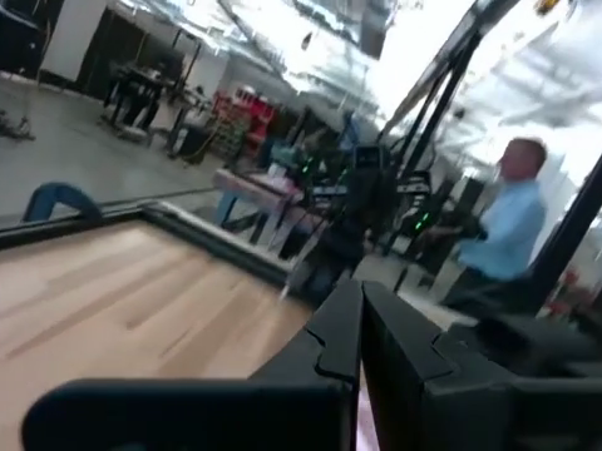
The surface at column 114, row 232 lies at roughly 0.67 m from the camera.
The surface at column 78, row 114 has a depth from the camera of 5.54 m.
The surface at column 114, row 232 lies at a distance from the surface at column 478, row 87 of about 3.88 m.
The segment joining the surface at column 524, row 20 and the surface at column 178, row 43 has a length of 3.77 m.
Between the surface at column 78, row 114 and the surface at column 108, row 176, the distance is 2.26 m.
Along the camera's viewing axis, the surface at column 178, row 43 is 4.97 m out.
